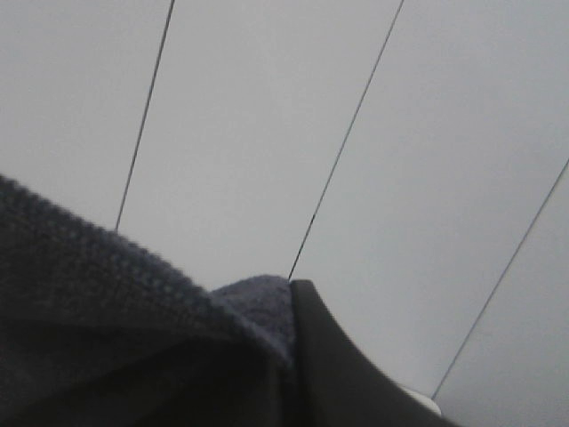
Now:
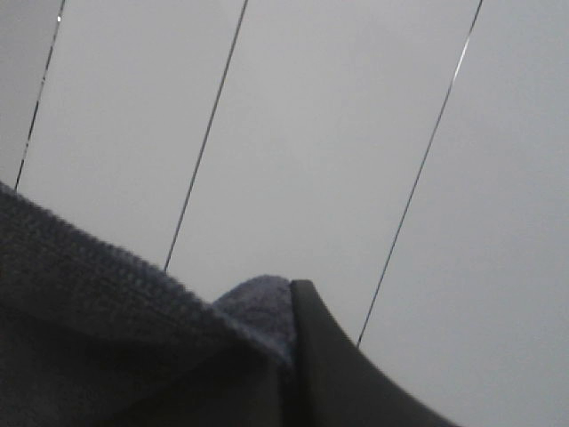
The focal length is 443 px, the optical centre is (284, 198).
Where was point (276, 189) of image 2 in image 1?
[242, 85]
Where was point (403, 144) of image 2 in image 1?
[362, 47]
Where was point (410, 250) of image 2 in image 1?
[360, 147]
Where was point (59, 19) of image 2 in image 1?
out of view
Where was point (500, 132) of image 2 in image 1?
[452, 40]
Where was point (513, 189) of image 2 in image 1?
[456, 95]
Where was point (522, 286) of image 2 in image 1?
[452, 181]
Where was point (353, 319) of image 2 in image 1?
[307, 205]
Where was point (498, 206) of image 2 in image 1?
[441, 110]
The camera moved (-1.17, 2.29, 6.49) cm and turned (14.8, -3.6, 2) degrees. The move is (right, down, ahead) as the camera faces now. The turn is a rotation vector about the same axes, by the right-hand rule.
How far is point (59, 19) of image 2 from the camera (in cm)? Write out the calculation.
In image 1: out of view, so can't triangulate
Depth ≈ 60.1 cm
